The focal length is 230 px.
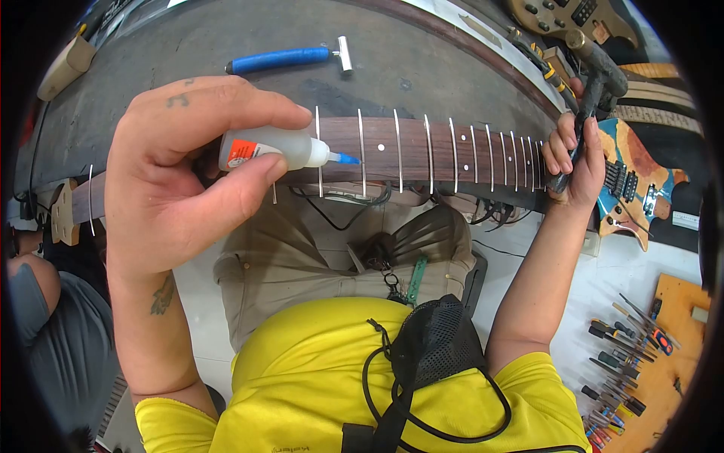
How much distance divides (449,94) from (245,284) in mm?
390

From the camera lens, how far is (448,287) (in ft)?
1.552

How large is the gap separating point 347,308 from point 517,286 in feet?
0.849

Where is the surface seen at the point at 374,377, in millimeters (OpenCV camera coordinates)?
(13, 149, 216)

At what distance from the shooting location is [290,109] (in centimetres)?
9.2

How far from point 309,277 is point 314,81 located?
0.317 m

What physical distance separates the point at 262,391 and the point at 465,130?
1.077ft

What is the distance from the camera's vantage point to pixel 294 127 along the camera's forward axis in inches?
4.05

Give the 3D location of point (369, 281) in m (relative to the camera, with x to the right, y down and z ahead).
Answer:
(0.012, 0.083, 0.444)

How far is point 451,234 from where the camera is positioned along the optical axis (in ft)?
1.678

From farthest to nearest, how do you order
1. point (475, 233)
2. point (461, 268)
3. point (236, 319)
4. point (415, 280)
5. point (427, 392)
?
1. point (475, 233)
2. point (461, 268)
3. point (415, 280)
4. point (236, 319)
5. point (427, 392)

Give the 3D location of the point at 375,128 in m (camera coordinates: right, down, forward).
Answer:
(0.010, -0.084, 0.164)

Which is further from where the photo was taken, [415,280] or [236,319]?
[415,280]

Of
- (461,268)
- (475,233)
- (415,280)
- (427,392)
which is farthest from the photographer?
(475,233)

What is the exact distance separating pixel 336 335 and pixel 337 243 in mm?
720

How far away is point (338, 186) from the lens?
538 mm

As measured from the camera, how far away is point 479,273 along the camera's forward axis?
2.971 feet

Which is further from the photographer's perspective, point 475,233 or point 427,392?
point 475,233

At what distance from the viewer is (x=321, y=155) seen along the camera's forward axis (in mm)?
128

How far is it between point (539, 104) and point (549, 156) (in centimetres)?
15.1

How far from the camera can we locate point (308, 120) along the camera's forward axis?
4.15 inches

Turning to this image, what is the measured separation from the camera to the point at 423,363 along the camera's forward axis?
0.191 meters

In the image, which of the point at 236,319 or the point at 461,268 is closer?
the point at 236,319
